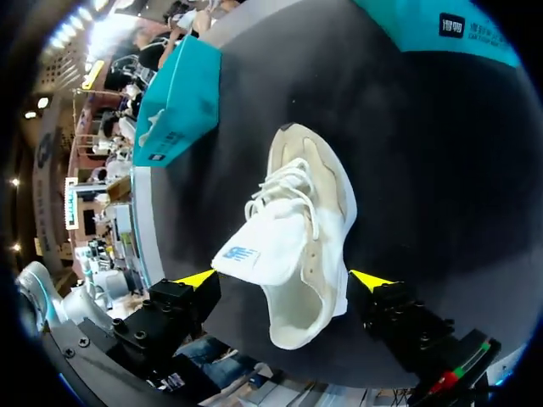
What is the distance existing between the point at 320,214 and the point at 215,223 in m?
0.29

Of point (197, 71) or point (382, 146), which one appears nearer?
point (382, 146)

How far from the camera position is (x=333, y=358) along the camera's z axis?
0.25 metres

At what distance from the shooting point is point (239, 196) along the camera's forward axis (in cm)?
34.5

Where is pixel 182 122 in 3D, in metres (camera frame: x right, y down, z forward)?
(-0.225, -0.193, 0.319)

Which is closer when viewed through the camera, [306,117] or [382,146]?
[382,146]

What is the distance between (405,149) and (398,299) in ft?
0.66

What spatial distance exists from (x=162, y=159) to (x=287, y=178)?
0.52 m

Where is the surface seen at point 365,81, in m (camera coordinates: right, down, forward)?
(0.124, -0.193, 0.200)

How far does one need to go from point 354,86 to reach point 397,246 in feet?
0.79

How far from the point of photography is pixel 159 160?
47.6 cm

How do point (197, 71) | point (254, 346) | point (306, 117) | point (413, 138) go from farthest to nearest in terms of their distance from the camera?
point (254, 346) → point (197, 71) → point (306, 117) → point (413, 138)

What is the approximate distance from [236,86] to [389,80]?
0.33 metres

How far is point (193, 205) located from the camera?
446mm

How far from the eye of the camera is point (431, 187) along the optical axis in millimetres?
170

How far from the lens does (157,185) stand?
62.7 cm

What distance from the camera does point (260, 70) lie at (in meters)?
0.30

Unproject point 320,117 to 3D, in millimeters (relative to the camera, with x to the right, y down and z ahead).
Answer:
(56, -141, 246)

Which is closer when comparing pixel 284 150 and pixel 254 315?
pixel 284 150

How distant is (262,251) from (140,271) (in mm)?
1458

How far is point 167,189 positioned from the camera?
1.818ft

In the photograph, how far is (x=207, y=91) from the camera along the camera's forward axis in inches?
13.27

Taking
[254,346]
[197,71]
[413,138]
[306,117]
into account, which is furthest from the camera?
[254,346]
